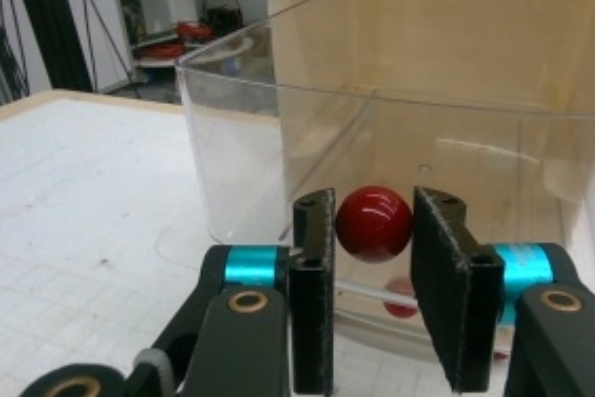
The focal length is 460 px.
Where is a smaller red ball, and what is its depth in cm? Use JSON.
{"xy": [374, 220], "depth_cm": 10.9}
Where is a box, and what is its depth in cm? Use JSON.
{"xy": [490, 93], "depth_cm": 29.0}
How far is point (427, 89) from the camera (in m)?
0.300
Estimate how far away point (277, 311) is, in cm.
6.5
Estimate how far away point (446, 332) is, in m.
0.087
